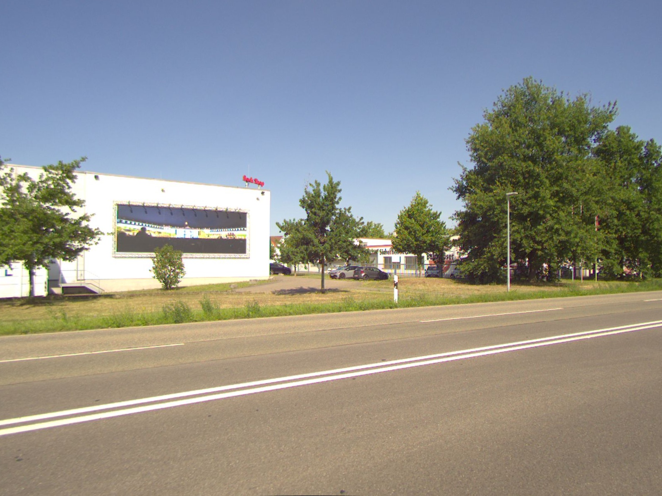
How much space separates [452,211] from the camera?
3623 cm

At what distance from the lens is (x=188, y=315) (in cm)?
1049

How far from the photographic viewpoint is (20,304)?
602 inches

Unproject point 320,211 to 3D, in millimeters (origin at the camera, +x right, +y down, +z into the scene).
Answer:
(-552, -1846, 21546)

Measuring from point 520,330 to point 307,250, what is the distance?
47.1ft

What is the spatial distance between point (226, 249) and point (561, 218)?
90.4 feet

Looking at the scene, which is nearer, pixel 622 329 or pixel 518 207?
pixel 622 329

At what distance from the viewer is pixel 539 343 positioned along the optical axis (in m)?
6.88

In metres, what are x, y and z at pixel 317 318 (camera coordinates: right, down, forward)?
(-0.35, 1.74, 10.44)

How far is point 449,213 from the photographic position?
118 feet

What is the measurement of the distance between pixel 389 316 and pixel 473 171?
27547 millimetres

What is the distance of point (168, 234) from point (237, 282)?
768cm

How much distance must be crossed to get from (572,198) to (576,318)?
2340cm

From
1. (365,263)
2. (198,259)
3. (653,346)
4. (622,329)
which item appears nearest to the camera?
(653,346)

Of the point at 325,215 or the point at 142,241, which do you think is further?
the point at 142,241

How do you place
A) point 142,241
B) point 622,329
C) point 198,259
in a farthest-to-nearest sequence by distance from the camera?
point 198,259 → point 142,241 → point 622,329

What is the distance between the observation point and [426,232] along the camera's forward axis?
34.8 meters

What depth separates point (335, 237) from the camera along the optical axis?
22355 mm

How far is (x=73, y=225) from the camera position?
1599cm

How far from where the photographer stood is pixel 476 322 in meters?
9.49

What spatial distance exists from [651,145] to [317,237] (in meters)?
35.1

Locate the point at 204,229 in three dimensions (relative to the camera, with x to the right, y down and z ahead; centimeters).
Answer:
(-1159, -167, 3686)
